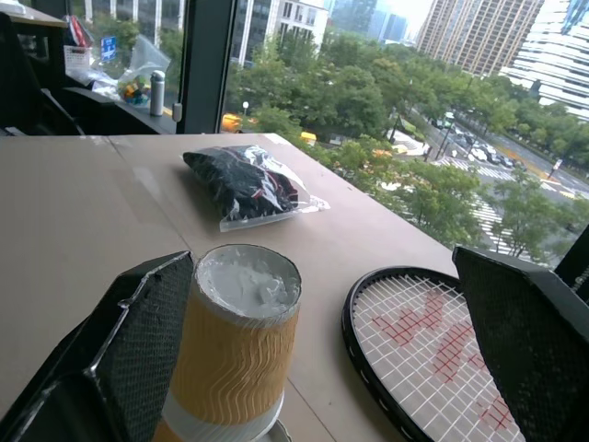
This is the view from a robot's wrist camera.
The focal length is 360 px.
Prompt: What distance is point (214, 192) from the camera at?
[A] 208.9 centimetres
[B] 50.7 centimetres
[C] 102.9 centimetres
Response: B

Prompt: What distance is point (283, 310) from the camera at?
[A] 16.5 centimetres
[B] 30.5 centimetres
Response: A

Prompt: What distance is point (142, 316) from the camera at?
[A] 12.1 centimetres
[B] 7.1 centimetres
Response: B

Prompt: What distance is point (172, 190) from the camera at?
[A] 18.7 centimetres
[B] 57.7 centimetres
[C] 32.9 centimetres
[D] 10.6 centimetres
Response: B

Prompt: What distance is point (328, 254) from the camera at?
[A] 50.0 centimetres
[B] 131.3 centimetres
[C] 81.0 centimetres
Response: A

Prompt: What distance is point (169, 230) from the camera at?
[A] 73.4 centimetres
[B] 48.0 centimetres
[C] 112.4 centimetres
Response: B

Prompt: Please tell me the depth of point (466, 348) as seen from the camera.
[A] 20.1 centimetres
[B] 37.0 centimetres
[C] 68.1 centimetres
Response: B

Prompt: Measure how far point (214, 192) and point (169, 230) are from each other.
[A] 13.8 centimetres
[B] 8.0 centimetres
[C] 23.7 centimetres
[D] 40.9 centimetres
Response: B

